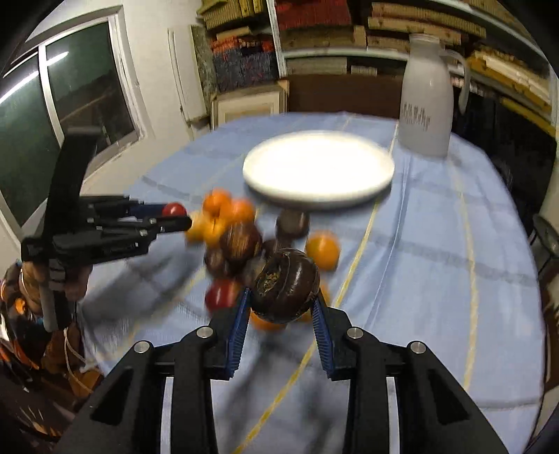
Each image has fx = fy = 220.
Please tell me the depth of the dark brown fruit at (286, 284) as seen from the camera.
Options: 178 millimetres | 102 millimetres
102 millimetres
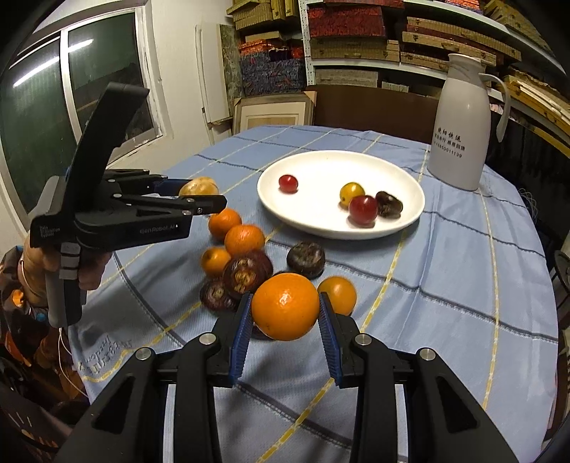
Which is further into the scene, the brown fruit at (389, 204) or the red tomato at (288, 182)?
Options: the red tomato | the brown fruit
the red tomato
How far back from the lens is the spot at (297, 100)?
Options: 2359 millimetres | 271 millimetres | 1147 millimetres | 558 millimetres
1147 millimetres
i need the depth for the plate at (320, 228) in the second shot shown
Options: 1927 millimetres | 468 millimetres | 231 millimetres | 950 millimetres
231 millimetres
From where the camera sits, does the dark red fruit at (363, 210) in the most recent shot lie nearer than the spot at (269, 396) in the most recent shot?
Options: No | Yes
No
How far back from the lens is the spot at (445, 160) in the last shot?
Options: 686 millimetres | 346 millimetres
346 millimetres
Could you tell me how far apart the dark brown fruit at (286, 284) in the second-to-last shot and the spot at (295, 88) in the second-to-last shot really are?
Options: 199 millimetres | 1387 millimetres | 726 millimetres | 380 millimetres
1387 millimetres
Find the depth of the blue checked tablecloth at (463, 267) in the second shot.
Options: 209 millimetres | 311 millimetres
209 millimetres
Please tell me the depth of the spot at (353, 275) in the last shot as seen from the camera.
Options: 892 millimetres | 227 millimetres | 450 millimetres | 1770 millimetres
227 millimetres
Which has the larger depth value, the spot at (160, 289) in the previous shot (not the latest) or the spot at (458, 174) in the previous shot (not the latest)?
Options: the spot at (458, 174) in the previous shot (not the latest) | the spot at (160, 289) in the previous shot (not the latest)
the spot at (458, 174) in the previous shot (not the latest)
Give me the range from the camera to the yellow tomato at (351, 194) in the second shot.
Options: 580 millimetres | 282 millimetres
282 millimetres
